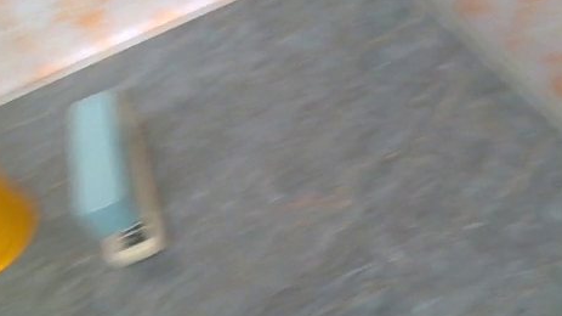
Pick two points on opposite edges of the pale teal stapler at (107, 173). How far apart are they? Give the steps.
Actual span ≈ 14.1 cm
Opposite edges: (87, 97), (132, 263)
Span in pixels = √((132 - 87)² + (263 - 97)²) = 172 px
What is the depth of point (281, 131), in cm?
40.2
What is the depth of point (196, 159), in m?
0.40
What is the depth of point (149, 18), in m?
0.51
